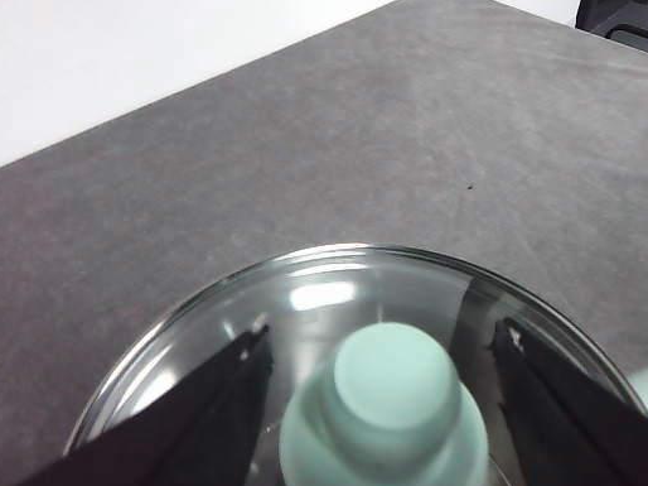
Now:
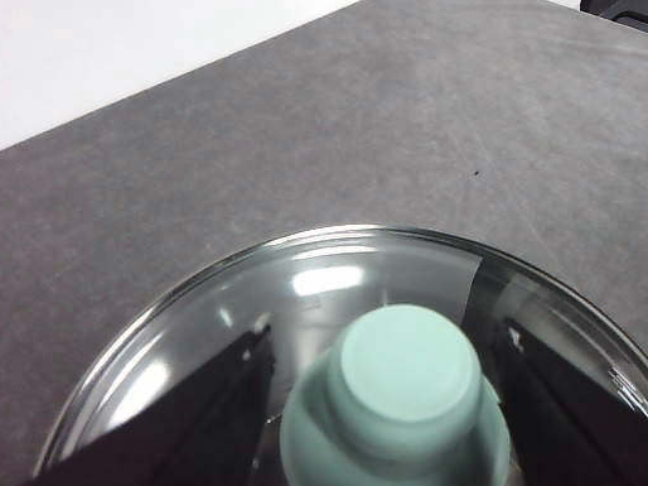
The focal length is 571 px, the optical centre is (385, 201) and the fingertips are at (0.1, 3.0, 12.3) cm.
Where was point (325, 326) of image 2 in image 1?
[322, 338]
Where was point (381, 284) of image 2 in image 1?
[375, 299]
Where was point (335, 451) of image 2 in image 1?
[330, 456]
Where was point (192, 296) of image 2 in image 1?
[197, 310]
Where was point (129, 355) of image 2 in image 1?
[140, 366]
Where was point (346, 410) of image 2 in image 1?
[338, 419]
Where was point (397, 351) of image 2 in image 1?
[386, 370]
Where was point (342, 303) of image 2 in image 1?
[338, 317]
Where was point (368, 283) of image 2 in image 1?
[363, 298]
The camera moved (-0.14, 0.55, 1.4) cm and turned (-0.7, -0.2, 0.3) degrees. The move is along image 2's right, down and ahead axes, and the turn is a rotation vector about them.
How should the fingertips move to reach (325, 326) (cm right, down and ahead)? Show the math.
Match in image 1: (322, 338)
Lens distortion: small
Without the rotation = (322, 338) rotated by (0.7, 0.2, -0.3) degrees = (325, 331)
Shift in y = 331 − 326 = 5 px, too small to triangulate
Estimated depth ≈ 18.7 cm
Right of the camera = (x − centre x) × depth ÷ focal length = (325 − 385) × 18.7 ÷ 571 = -2.0 cm
Down from the camera = (y − centre y) × depth ÷ focal length = (326 − 201) × 18.7 ÷ 571 = 4.1 cm
Offset = (right, down, depth) − fingertips = (-2.0, 4.1, 18.7) − (0.1, 3.0, 12.3) = (-2.1, 1.1, 6.4) cm
Between the fingers? no
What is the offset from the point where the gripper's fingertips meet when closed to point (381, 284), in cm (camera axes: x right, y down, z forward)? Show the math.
Match in image 1: (375, 299)
Lens distortion: small
Without the rotation = (375, 299) rotated by (0.7, 0.2, -0.3) degrees = (378, 292)
Shift in y = 292 − 284 = 8 px, too small to triangulate
Estimated depth ≈ 19.3 cm
Right of the camera = (x − centre x) × depth ÷ focal length = (381 − 385) × 19.3 ÷ 571 = -0.1 cm
Down from the camera = (y − centre y) × depth ÷ focal length = (284 − 201) × 19.3 ÷ 571 = 2.8 cm
Offset = (right, down, depth) − fingertips = (-0.1, 2.8, 19.3) − (0.1, 3.0, 12.3) = (-0.2, -0.2, 7.0) cm
Between the fingers? no
